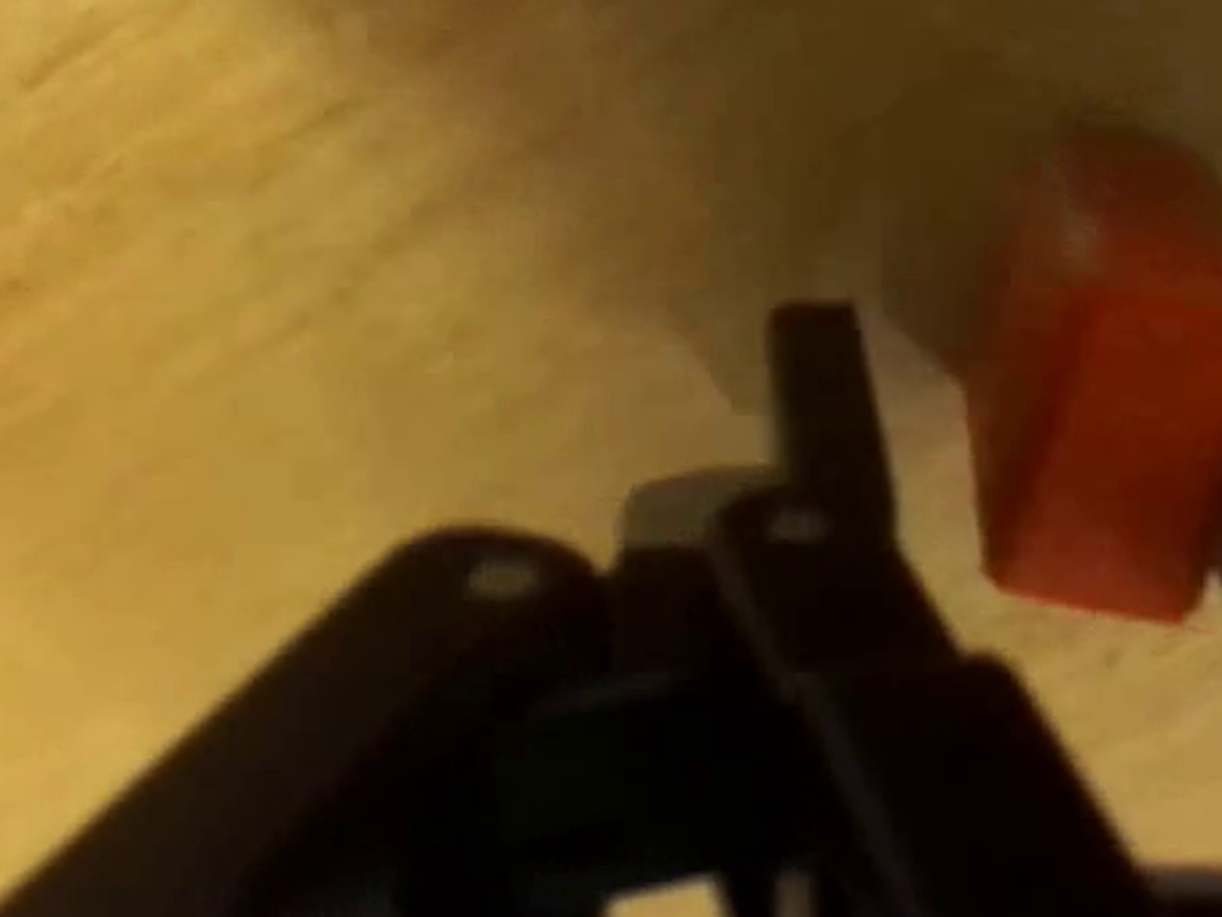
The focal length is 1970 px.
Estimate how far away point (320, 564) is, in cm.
18.7
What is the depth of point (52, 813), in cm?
19.9
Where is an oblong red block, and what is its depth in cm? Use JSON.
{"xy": [1126, 454], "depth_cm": 15.1}
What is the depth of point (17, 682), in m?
0.191
